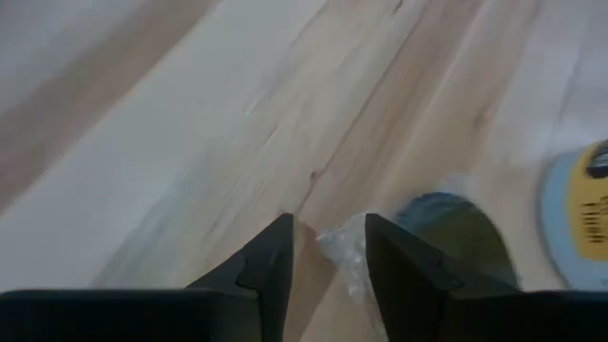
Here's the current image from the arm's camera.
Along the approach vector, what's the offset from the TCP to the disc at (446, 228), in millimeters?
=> 49 millimeters.
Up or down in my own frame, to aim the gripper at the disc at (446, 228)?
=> Down.
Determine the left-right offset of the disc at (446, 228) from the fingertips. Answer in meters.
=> 0.066 meters to the right.
